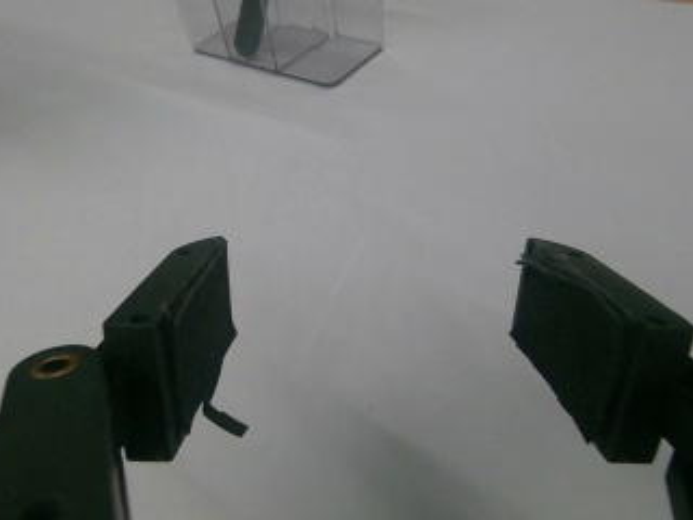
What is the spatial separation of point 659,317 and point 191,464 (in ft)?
0.41

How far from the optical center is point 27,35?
0.38 metres

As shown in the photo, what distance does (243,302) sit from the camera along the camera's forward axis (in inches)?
6.94

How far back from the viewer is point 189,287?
8.0 centimetres

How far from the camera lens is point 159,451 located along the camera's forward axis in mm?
73

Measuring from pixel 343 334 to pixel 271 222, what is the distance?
0.07 meters

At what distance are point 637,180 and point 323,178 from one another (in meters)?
0.13

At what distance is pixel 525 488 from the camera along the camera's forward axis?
0.13 m

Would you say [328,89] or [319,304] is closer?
[319,304]

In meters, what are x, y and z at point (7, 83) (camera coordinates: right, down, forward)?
(-0.238, -0.124, 0.322)

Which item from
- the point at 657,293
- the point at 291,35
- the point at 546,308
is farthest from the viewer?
the point at 291,35

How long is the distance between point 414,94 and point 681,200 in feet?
0.45

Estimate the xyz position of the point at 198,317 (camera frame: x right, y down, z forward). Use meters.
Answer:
(-0.026, 0.010, 0.082)

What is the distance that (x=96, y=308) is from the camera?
0.18 meters

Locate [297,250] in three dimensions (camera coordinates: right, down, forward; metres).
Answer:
(-0.020, -0.004, 0.191)

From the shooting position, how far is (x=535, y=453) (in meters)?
0.13

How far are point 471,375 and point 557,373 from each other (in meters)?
0.06

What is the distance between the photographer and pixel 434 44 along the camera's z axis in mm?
294

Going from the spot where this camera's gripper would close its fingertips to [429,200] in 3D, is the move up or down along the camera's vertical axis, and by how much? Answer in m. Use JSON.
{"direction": "up", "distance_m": 0.032}

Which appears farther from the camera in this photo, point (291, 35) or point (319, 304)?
point (291, 35)

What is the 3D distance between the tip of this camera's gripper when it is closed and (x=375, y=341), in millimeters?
52

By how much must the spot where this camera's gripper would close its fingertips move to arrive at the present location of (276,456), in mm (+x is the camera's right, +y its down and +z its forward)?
(-27, 51, 25)

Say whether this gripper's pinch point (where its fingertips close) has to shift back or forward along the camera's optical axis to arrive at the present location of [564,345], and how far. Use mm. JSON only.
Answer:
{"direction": "back", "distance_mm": 27}

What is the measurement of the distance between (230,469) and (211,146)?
167 millimetres

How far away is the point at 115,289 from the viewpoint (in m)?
0.19

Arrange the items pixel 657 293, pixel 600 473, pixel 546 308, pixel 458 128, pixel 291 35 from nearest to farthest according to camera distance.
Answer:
pixel 546 308 → pixel 600 473 → pixel 657 293 → pixel 458 128 → pixel 291 35

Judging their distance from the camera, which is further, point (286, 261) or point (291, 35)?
point (291, 35)
